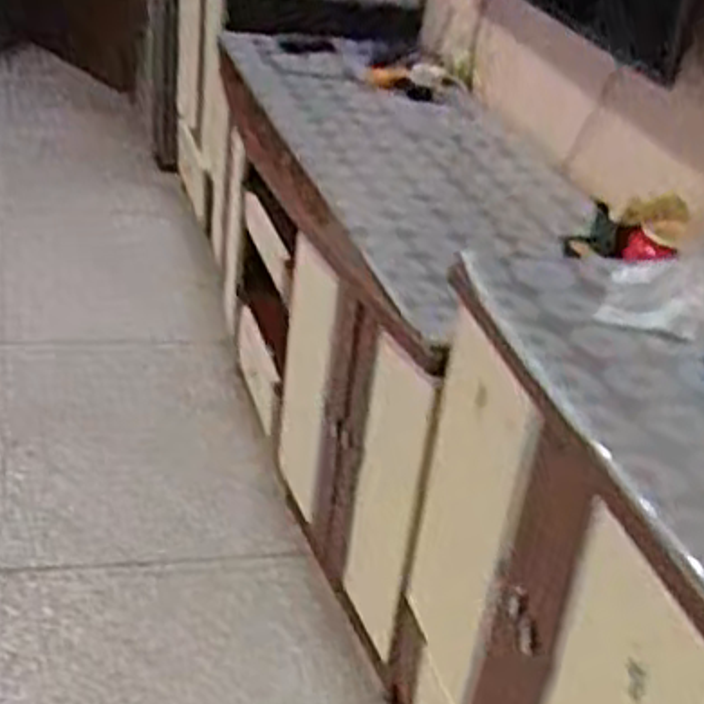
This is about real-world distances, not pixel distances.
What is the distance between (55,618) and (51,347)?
3.031ft

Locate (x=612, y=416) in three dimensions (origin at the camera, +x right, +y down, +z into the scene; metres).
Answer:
(0.242, 0.059, 1.030)

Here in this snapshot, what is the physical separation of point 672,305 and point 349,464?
721 millimetres

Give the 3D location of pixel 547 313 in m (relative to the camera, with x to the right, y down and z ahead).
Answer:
(0.208, -0.040, 1.196)

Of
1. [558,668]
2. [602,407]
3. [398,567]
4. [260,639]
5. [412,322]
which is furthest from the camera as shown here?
[260,639]

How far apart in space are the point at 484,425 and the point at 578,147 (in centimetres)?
96.0

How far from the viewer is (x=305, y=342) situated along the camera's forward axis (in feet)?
6.381

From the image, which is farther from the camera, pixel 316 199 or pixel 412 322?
pixel 316 199

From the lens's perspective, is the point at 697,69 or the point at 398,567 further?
the point at 697,69

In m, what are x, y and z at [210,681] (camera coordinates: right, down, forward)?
(-0.219, 0.506, 1.700)

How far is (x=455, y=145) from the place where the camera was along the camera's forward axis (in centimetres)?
219.2

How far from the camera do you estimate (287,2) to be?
8.018 feet

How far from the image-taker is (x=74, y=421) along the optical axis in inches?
91.91

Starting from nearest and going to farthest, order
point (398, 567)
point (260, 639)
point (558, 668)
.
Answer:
point (558, 668) → point (398, 567) → point (260, 639)

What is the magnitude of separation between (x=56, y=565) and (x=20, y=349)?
2.555ft

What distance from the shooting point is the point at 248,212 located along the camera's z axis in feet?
7.455

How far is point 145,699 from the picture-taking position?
5.374 ft

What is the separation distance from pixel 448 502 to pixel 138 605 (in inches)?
24.61

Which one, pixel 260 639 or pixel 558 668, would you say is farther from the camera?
pixel 260 639

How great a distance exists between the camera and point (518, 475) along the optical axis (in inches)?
50.52

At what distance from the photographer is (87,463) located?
2170 mm

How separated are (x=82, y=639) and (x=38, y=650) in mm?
70

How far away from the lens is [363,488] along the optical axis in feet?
5.683
